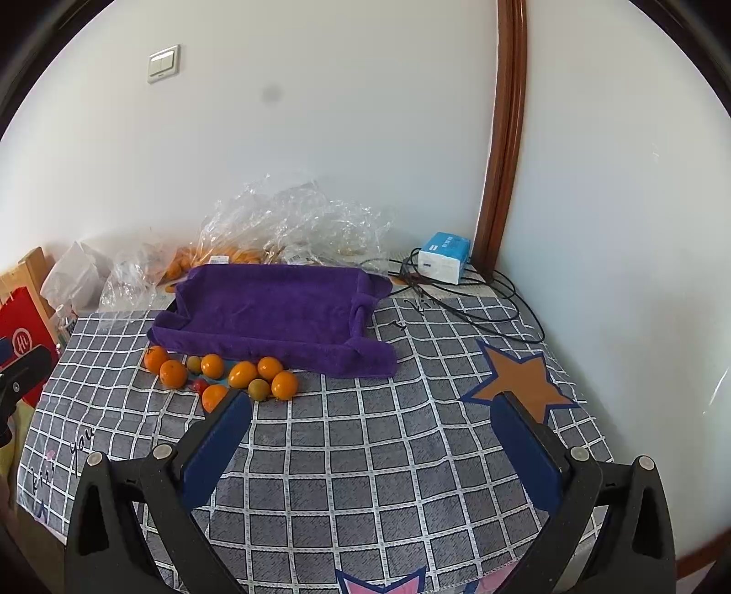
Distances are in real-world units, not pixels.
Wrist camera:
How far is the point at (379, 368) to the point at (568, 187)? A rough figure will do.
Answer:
468 mm.
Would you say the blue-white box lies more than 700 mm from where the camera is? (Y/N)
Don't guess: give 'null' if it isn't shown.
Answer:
N.
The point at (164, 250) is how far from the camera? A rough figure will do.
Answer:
501 mm.
